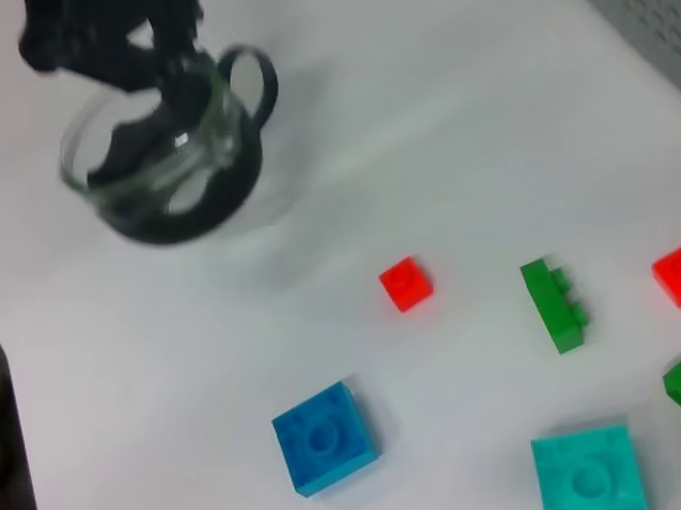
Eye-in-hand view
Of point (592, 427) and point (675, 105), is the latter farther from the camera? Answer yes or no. Yes.
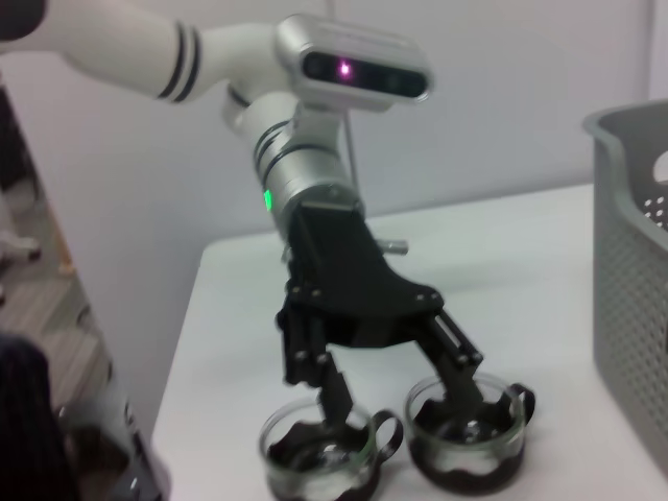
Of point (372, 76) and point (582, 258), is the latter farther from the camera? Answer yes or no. Yes.
